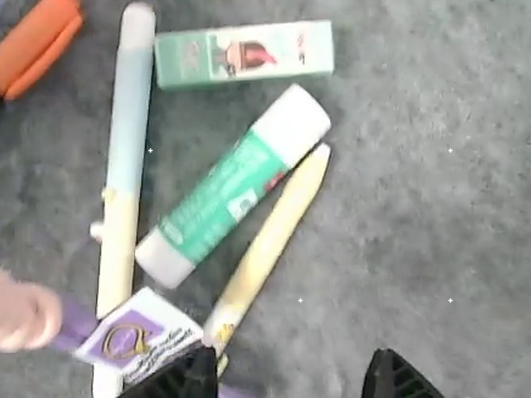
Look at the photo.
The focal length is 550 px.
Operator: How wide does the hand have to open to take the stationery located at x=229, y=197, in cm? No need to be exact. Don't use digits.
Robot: two centimetres
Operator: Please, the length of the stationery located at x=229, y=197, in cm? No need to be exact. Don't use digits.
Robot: eight centimetres
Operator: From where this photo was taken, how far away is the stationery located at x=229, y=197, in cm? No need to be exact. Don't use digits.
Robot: nineteen centimetres
